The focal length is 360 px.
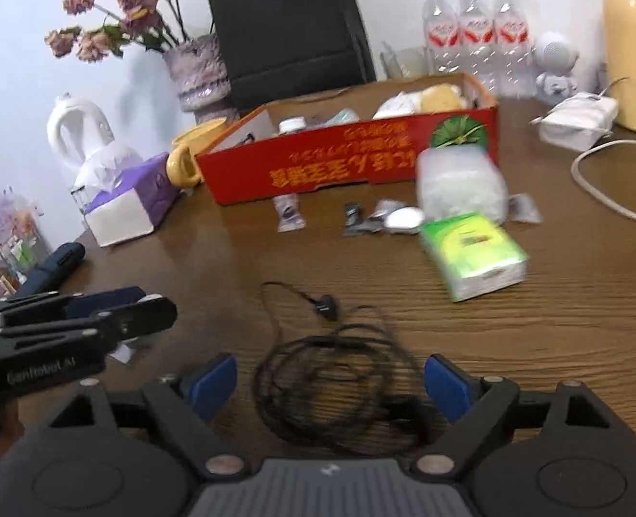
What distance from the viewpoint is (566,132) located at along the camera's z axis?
0.33 m

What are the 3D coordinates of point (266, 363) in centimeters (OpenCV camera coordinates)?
(-3.2, 6.3, 21.0)

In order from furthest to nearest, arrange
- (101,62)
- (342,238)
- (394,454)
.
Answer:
(101,62) > (342,238) > (394,454)

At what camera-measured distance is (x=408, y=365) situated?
181 millimetres

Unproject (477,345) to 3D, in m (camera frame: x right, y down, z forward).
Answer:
(0.087, 0.047, 0.178)

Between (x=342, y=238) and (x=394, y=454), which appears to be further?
(x=342, y=238)

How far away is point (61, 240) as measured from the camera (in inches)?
56.76

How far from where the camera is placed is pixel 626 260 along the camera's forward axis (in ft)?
0.61

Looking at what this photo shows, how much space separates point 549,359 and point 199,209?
0.41 m

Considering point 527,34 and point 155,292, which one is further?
point 527,34

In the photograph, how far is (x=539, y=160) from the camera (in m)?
0.33

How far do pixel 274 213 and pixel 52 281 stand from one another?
32.6cm

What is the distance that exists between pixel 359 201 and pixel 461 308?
6.67 inches

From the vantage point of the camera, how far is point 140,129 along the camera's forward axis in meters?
0.89

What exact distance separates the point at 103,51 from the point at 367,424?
29.63 inches

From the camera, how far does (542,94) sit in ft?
1.65

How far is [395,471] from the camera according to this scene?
51 mm

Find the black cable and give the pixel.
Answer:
(336, 390)
